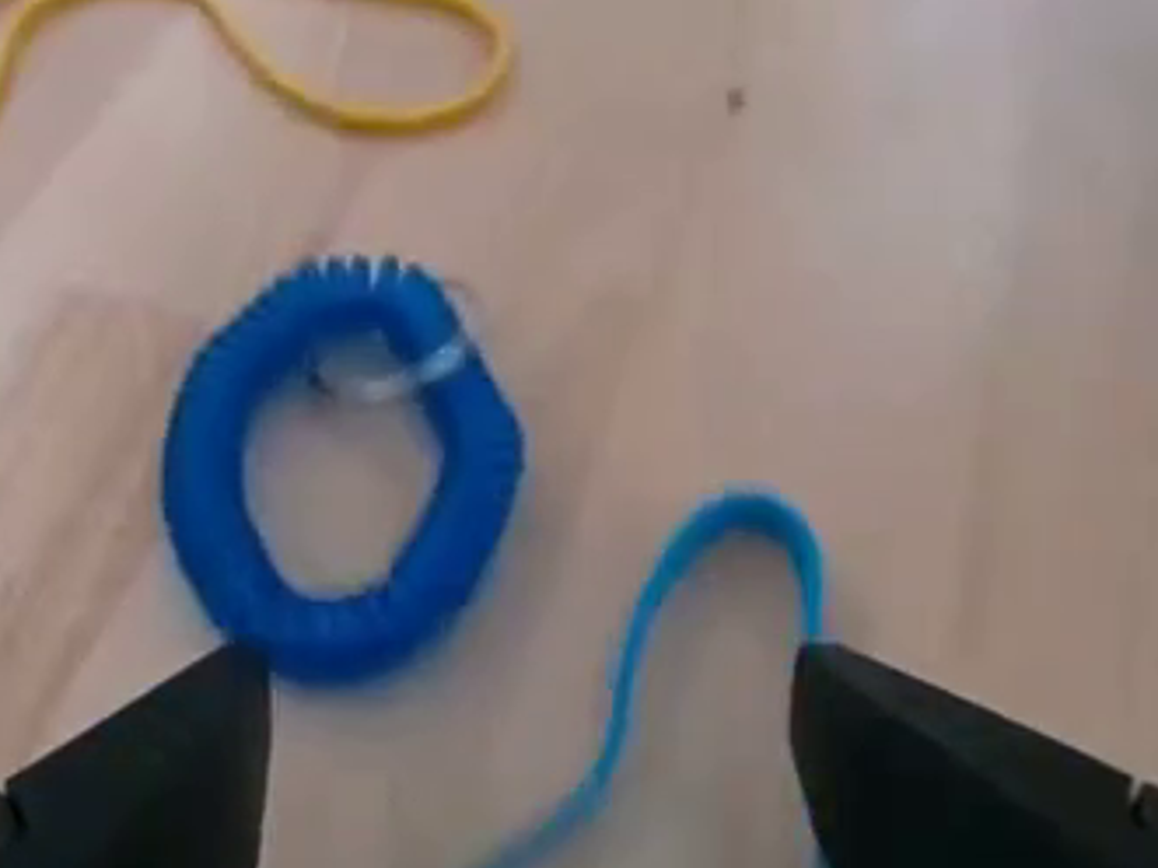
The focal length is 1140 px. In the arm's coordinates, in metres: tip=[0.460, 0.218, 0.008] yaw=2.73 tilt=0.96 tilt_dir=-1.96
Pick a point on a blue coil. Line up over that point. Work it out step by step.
Blue coil: at (330, 642)
Spot straight below the gripper: (540, 770)
Gap right in the image: about -0.023 m
Gap up in the image: about 0.012 m
Image right, in the arm's axes = (cos(yaw), sin(yaw)) = (cos(2.73), sin(2.73)) = (-0.916, 0.400)
Image up, in the arm's axes = (-sin(yaw), cos(yaw)) = (-0.400, -0.916)
Move = gap right * image right + gap up * image up = -0.023 * (-0.916, 0.400) + 0.012 * (-0.400, -0.916) = (0.016, -0.020) m
Target = tip + move = (0.460, 0.218) + (0.016, -0.020) = (0.476, 0.198) m
Length of the move = sqrt(0.016^2 + (-0.020)^2) = 0.026 m
Lined up to begin with (within 0.02 m)? 0.026 >= 0.02, so no
